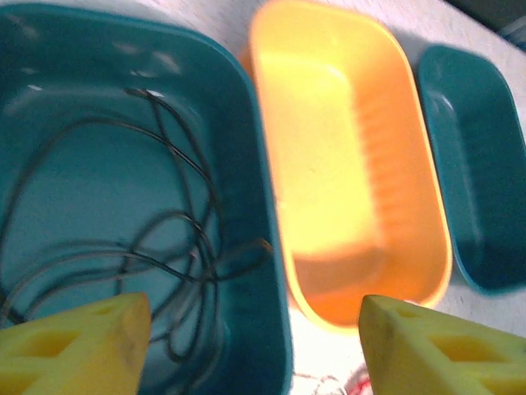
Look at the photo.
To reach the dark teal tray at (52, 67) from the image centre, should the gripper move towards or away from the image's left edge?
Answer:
towards
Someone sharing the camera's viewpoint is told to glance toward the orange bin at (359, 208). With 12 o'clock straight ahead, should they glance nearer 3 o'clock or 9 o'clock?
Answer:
3 o'clock
